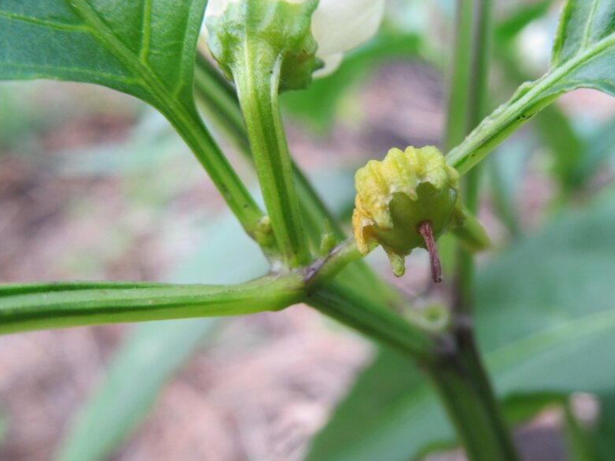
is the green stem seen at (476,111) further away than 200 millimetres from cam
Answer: No.
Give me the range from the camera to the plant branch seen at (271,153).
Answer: Around 61 millimetres.
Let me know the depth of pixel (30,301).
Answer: Around 55 millimetres.
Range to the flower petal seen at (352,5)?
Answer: Around 67 millimetres.
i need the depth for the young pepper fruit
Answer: Around 56 millimetres.
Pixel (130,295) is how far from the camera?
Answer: Around 58 millimetres.
